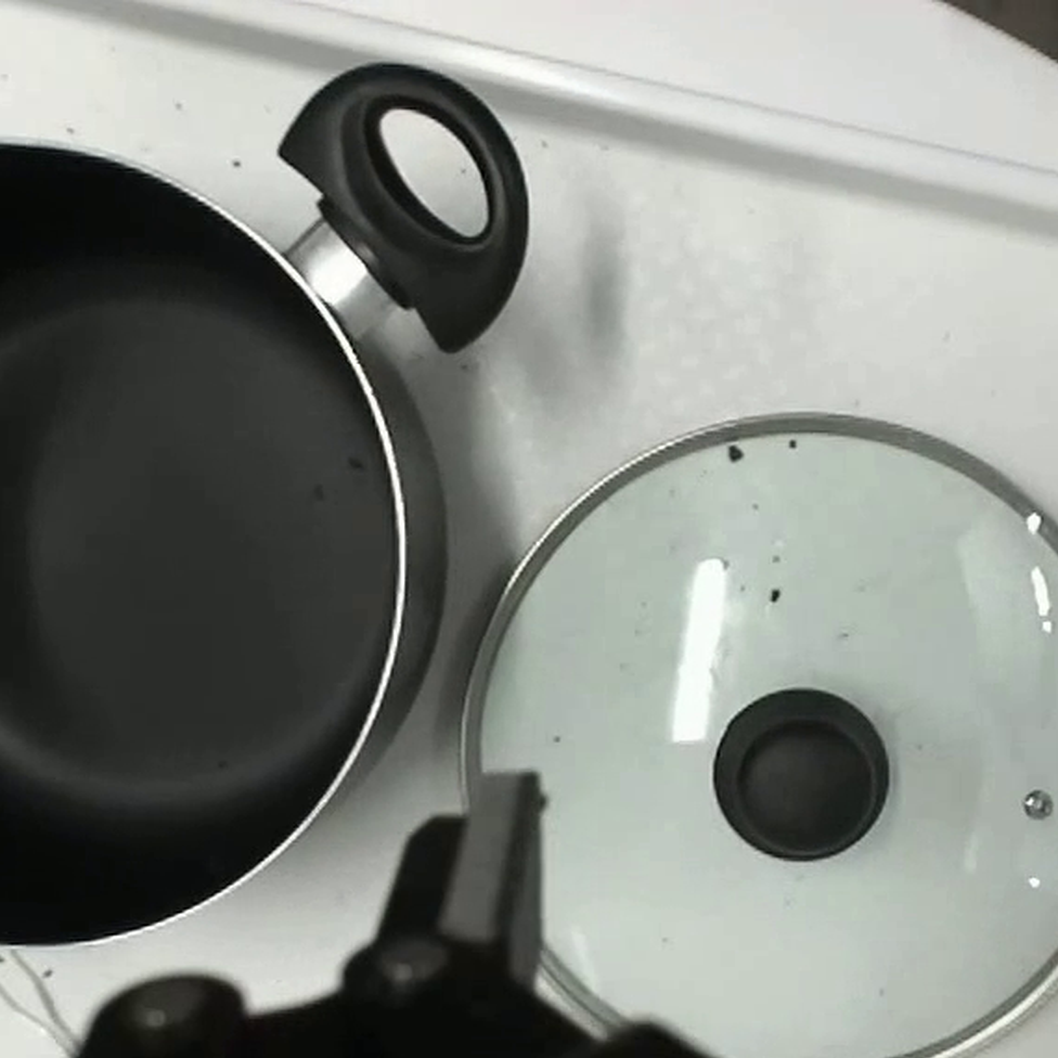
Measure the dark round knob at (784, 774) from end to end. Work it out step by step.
Actual size ≈ 5.7 cm
Edge pixels: (713, 774), (888, 774)
Size in the image = 888 - 713 = 175 px
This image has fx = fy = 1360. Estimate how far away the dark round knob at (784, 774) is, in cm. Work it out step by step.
Depth = focal length · actual size / size in the image = 1360 · 5.7 / 175 = 44.3 cm
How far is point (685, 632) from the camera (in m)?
0.503
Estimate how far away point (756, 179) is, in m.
0.476
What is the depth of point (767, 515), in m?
0.495
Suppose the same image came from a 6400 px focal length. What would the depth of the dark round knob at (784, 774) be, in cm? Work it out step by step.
Depth = focal length · actual size / size in the image = 6400 · 5.7 / 175 = 208.5 cm
